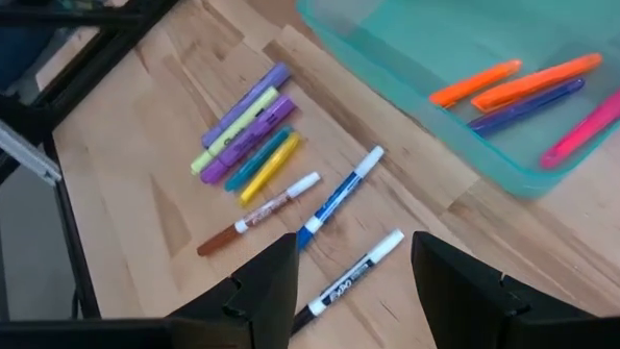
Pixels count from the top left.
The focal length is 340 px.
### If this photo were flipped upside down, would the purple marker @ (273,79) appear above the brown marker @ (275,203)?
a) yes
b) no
b

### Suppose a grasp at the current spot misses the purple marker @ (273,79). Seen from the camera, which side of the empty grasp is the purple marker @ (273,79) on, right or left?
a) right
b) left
b

